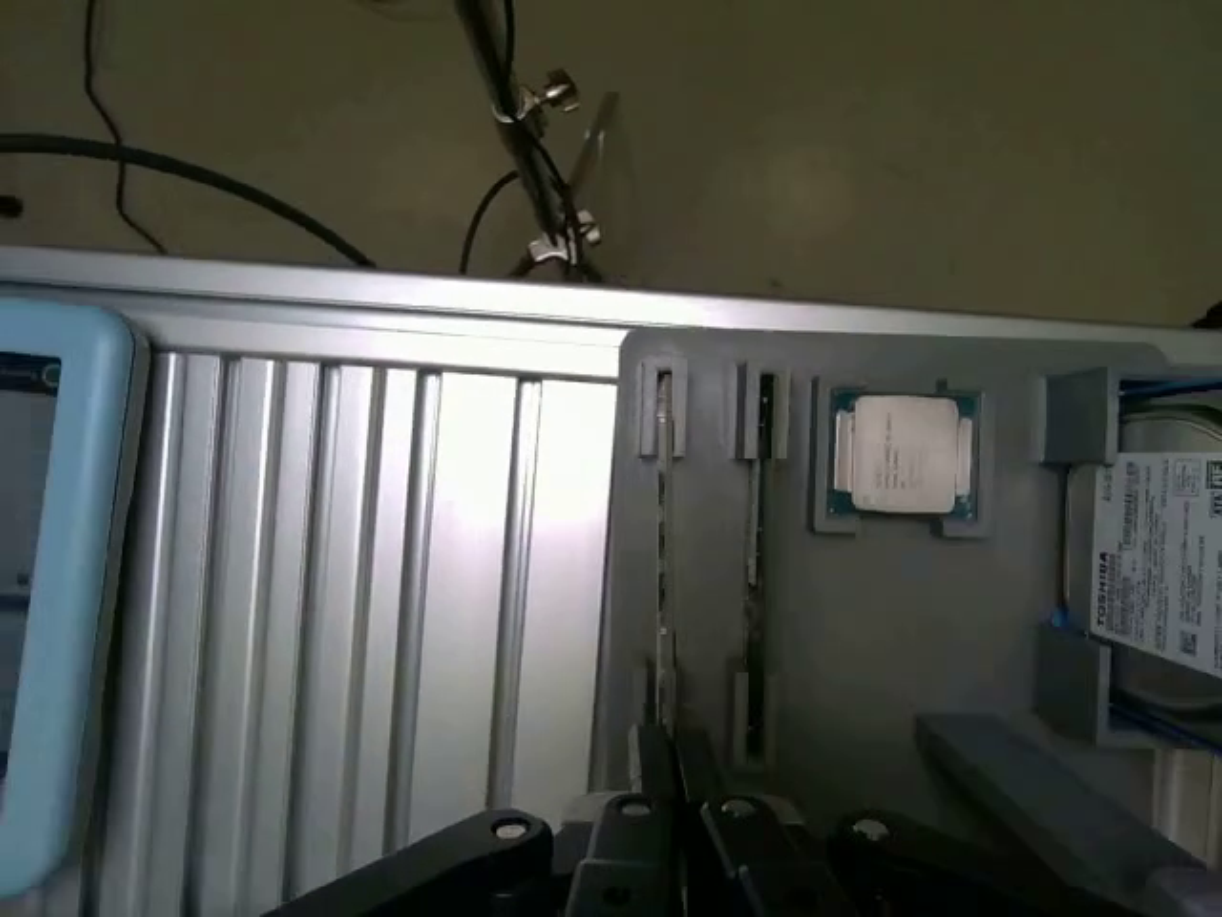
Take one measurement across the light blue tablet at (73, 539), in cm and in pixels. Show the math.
Actual size ≈ 19.0 cm
Opposite edges: (73, 306), (73, 837)
Size in pixels = 837 - 306 = 531 px
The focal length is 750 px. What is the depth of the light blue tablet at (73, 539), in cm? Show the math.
Depth = focal length * actual size / size in pixels = 750 * 19.0 / 531 = 26.8 cm
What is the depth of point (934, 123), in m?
1.14
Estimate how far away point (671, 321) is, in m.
0.29
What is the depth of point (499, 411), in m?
0.30
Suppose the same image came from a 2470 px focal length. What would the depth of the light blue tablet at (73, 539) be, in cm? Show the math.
Depth = focal length * actual size / size in pixels = 2470 * 19.0 / 531 = 88.4 cm
